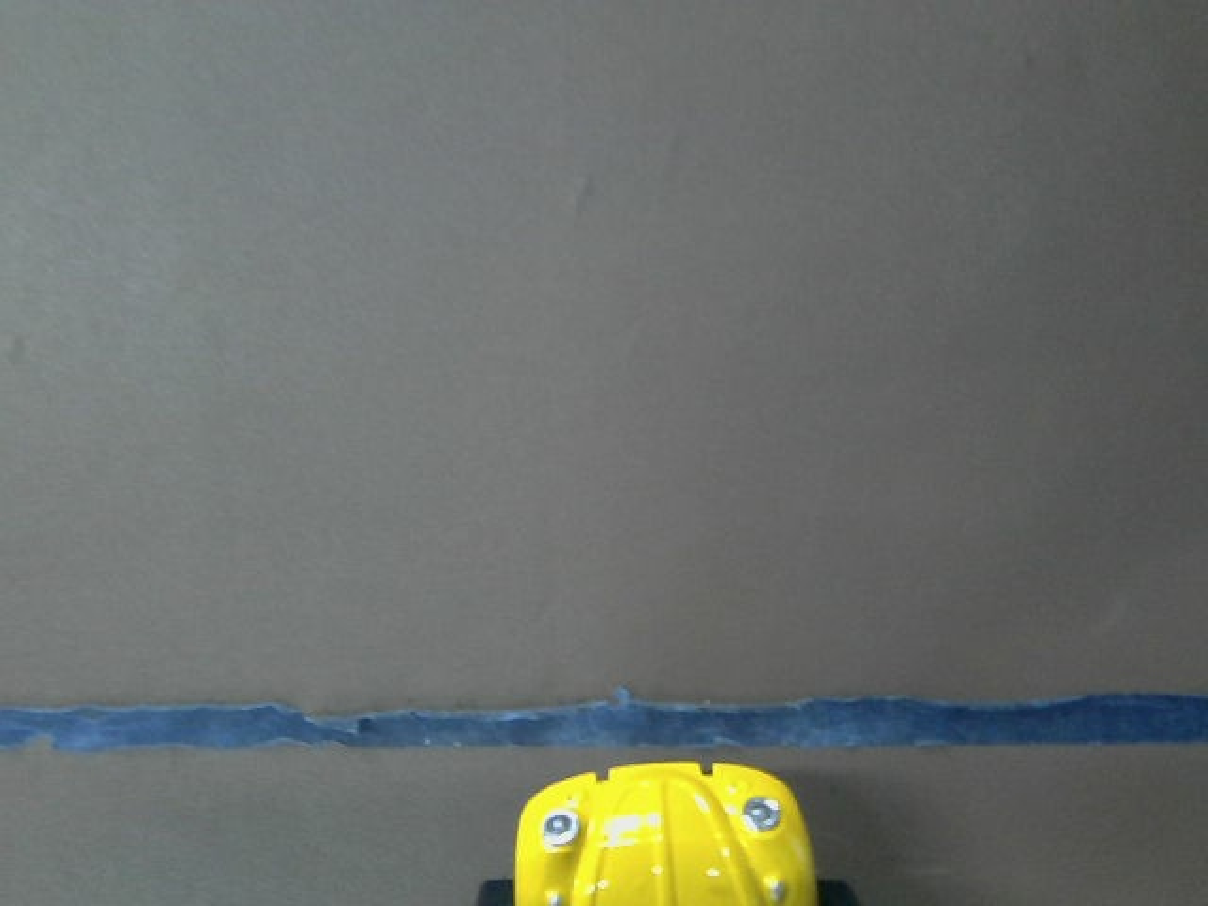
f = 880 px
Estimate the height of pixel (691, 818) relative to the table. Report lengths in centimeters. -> 4.0 cm
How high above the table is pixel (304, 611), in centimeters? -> 0.0 cm
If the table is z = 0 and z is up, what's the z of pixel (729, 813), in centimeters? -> 3.8 cm
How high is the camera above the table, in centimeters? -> 18.0 cm
